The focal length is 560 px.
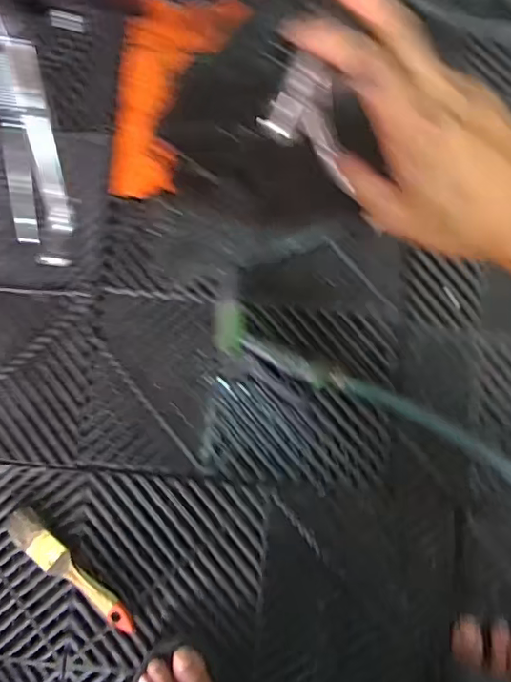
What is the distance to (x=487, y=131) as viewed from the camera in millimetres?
305

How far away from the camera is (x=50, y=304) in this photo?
2.104ft

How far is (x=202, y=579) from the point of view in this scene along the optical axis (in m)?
0.600

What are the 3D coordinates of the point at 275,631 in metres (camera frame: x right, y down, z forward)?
(0.020, 0.307, 0.591)

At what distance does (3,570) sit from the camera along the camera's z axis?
0.599 meters

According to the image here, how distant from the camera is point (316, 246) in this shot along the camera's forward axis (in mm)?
677

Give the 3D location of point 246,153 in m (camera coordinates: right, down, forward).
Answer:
(-0.013, -0.238, 0.712)

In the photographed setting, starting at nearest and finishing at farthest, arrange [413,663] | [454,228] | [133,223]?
[454,228]
[413,663]
[133,223]

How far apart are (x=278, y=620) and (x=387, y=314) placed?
0.358m

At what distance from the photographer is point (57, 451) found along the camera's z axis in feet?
2.046

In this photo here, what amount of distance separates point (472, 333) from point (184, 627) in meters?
0.457

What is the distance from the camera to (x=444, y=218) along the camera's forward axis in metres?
0.314

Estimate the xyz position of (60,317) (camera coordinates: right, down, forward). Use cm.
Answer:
(-22.9, -2.8, 64.0)

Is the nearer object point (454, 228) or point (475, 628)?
point (454, 228)

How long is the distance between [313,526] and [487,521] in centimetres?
18.6

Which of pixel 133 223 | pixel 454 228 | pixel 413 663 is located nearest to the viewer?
pixel 454 228

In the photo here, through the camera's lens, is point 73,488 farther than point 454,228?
Yes

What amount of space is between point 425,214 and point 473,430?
393 millimetres

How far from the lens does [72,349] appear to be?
636mm

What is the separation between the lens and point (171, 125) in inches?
27.27

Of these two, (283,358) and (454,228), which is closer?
(454,228)

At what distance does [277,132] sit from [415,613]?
564mm
